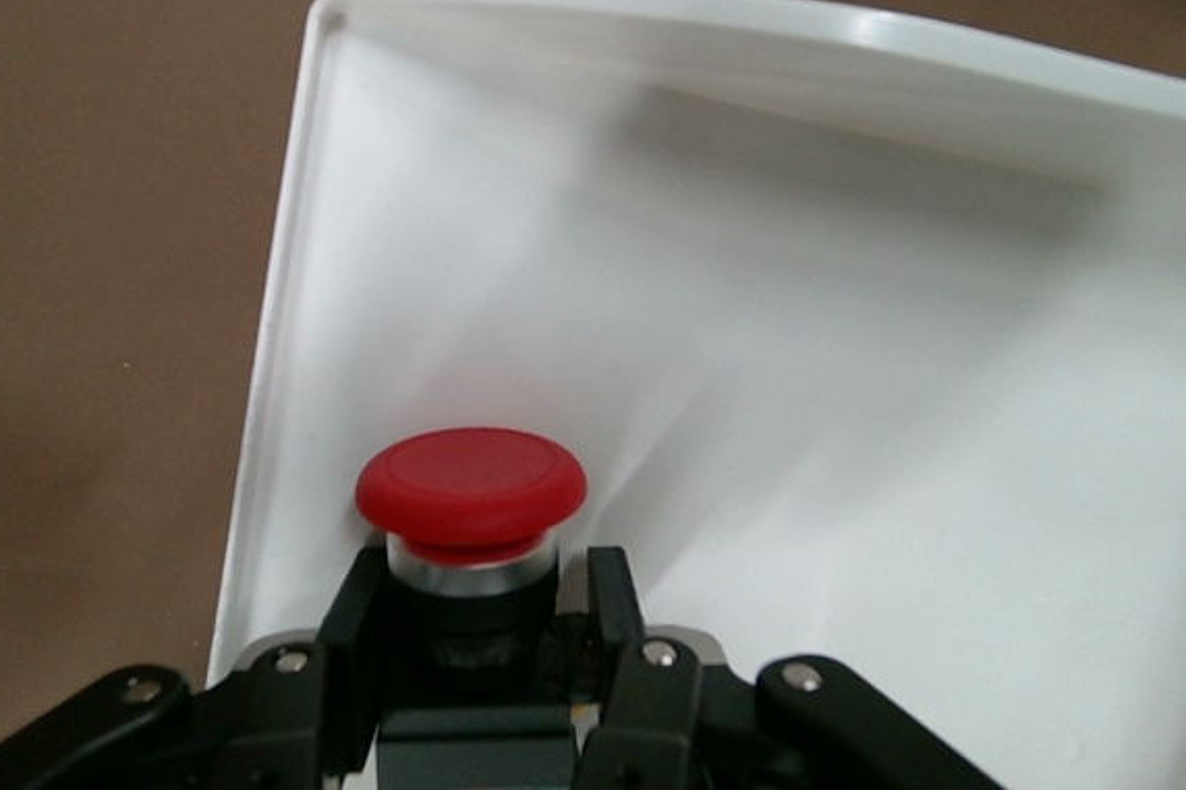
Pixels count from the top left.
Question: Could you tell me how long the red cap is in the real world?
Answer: 37 mm

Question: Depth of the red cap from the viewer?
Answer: 126 mm

